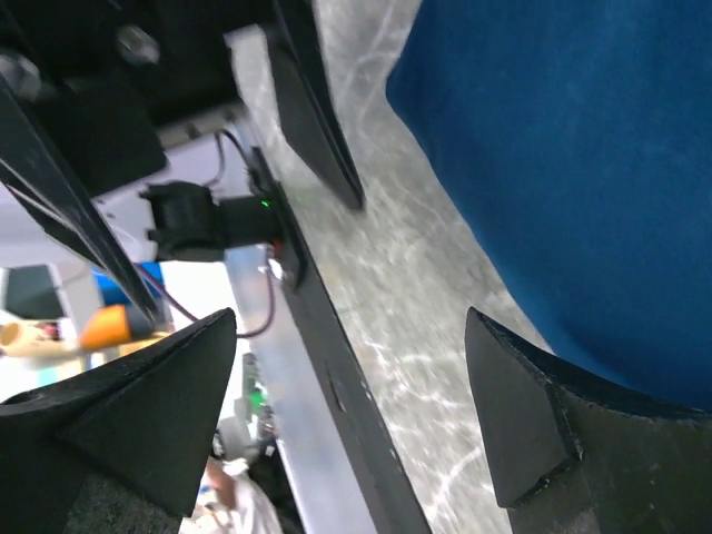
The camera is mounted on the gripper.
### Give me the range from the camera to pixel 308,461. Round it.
65 cm.

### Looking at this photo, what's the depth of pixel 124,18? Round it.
17 cm.

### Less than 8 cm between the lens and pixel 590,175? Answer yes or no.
No.

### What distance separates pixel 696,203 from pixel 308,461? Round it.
64 cm.

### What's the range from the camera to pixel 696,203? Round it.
12 cm.

